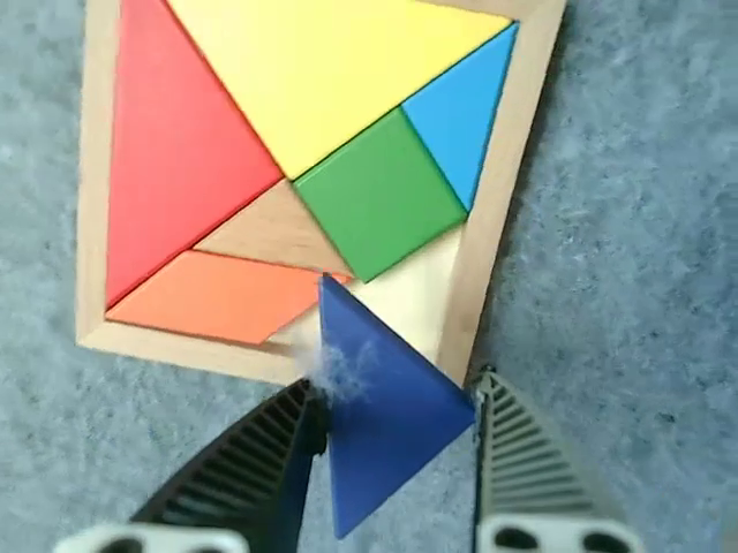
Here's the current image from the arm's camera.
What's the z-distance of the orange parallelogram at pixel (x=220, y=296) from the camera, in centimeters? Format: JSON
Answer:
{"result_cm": 15.1}
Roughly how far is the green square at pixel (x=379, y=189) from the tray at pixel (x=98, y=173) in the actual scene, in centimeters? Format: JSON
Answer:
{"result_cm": 7.7}
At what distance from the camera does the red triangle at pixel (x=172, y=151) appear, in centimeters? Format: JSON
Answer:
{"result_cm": 13.8}
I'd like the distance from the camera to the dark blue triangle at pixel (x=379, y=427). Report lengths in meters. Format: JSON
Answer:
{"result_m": 0.118}
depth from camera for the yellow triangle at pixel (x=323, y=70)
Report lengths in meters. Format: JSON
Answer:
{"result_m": 0.128}
